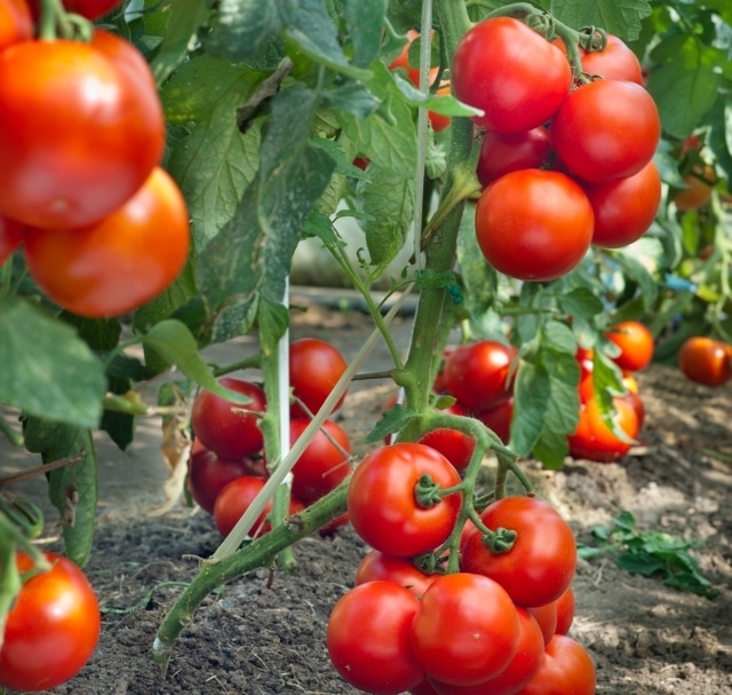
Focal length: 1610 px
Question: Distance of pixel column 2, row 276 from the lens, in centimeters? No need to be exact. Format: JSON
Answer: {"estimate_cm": 83}

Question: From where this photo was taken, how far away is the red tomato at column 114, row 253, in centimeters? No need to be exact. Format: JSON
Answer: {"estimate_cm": 73}

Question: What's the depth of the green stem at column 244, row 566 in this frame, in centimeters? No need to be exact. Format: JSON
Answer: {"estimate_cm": 105}

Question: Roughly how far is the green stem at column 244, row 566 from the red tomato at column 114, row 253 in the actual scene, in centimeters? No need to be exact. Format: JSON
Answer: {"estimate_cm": 37}

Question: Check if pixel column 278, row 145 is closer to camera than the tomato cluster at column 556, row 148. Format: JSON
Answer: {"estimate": true}

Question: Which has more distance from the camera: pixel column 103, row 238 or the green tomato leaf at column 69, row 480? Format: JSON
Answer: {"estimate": "green tomato leaf at column 69, row 480"}

